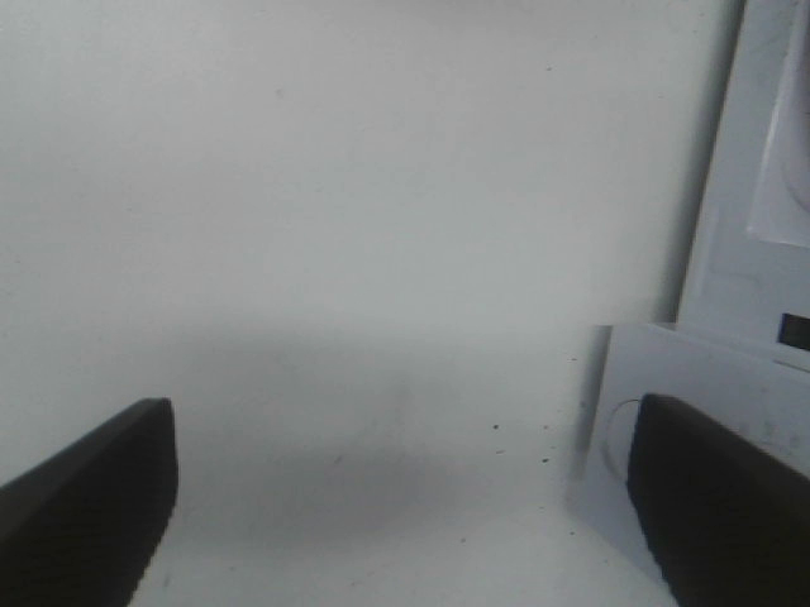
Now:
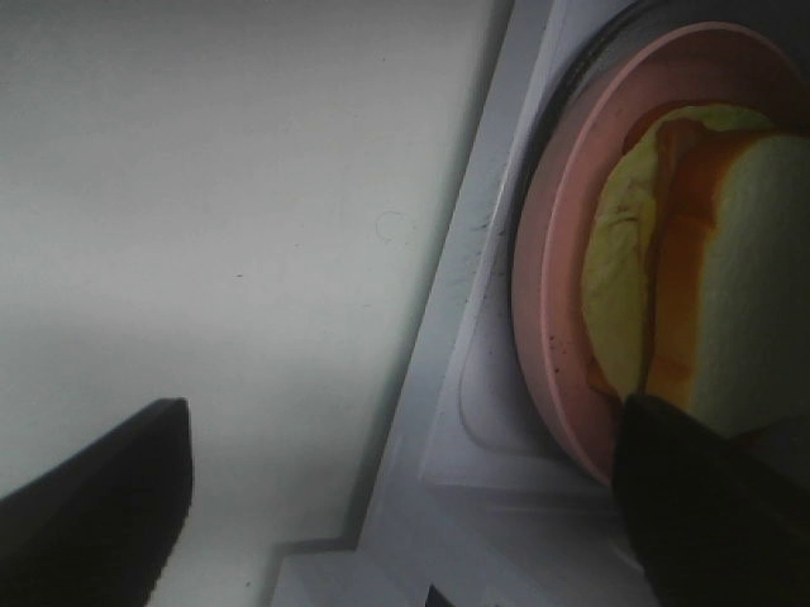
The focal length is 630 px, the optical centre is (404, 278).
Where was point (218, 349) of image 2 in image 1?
[531, 136]
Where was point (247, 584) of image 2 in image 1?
[572, 364]
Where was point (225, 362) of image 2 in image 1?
[538, 148]
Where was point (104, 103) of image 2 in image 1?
out of view
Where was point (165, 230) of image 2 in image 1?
[480, 22]
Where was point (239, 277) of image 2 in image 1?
[544, 64]
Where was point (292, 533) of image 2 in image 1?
[608, 318]
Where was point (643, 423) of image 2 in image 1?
on the gripper
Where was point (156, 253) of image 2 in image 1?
[474, 44]
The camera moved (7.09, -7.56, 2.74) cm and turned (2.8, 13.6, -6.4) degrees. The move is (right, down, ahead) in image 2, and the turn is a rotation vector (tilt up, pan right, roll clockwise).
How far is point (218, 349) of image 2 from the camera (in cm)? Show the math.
Same point in image 1: (531, 136)
Lens distortion: small
Without the rotation = (531, 136) rotated by (-2.8, -13.6, 6.4) degrees = (392, 177)
Shift in x = 392 - 218 = 174 px
Pixels from centre = 392 - 404 = -12 px
Depth = (focal length * move right - pixels from centre * move ahead) / shift = (630 * 7.09 - (-12) * 2.74) / 174 = (4466.7 - (-32.88)) / 174 = 4499.58 / 174 = 25.9 cm
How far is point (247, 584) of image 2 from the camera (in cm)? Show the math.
Same point in image 1: (572, 364)
Lens distortion: small
Without the rotation = (572, 364) rotated by (-2.8, -13.6, 6.4) degrees = (408, 402)
Shift in y = 402 - 584 = -182 px
Pixels from centre = 402 - 278 = 124 px
Depth = (focal length * move down - pixels from centre * move ahead) / shift = (630 * (-7.56) - 124 * 2.74) / (-182) = (-4762.8 - 339.76) / (-182) = -5102.56 / (-182) = 28.0 cm
